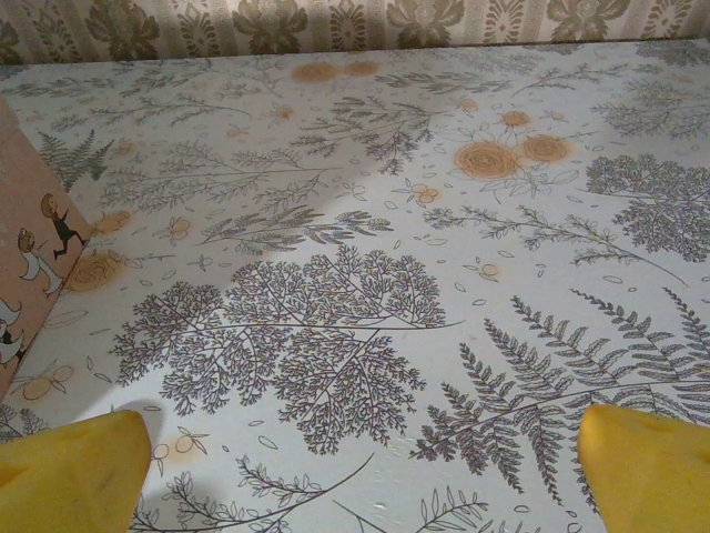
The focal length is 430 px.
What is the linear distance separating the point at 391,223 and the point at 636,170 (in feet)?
0.52

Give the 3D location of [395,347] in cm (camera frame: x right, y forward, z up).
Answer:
(1.7, 19.3, -3.6)

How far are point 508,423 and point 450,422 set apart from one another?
22 mm

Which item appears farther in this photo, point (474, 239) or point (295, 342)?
point (474, 239)

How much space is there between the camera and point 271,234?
24.5 centimetres

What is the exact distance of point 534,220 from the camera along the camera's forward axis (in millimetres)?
241

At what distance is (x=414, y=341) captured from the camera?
19.4cm

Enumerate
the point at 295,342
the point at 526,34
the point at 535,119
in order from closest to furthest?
the point at 295,342
the point at 535,119
the point at 526,34

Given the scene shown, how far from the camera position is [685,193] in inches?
9.77

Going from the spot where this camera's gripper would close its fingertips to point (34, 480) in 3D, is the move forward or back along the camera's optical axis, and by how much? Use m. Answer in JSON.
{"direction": "back", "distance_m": 0.029}

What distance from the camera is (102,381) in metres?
0.19

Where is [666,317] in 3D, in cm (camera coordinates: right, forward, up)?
(14.1, 19.5, -2.3)

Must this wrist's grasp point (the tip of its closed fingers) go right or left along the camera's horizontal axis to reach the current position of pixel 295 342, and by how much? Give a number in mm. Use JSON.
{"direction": "left", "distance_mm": 30}

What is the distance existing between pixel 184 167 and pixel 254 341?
15.4 centimetres

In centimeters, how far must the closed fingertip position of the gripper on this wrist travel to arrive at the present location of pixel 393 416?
8.4

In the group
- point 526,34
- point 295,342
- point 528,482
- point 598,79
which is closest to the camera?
point 528,482

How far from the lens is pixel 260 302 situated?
21.4 cm

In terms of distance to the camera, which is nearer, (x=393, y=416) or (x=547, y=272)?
(x=393, y=416)

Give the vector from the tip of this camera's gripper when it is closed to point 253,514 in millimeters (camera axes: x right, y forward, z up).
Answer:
(-38, 59, -52)

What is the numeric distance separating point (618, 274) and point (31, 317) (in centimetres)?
28.5

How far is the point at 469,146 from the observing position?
28.9 centimetres

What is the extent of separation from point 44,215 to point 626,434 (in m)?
0.25

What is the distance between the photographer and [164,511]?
0.15 meters

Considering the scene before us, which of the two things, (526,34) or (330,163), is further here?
(526,34)

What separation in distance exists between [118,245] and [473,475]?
21.8cm

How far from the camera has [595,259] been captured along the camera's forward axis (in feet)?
0.72

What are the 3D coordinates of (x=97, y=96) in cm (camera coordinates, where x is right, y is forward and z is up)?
(-22.4, 36.7, 14.6)
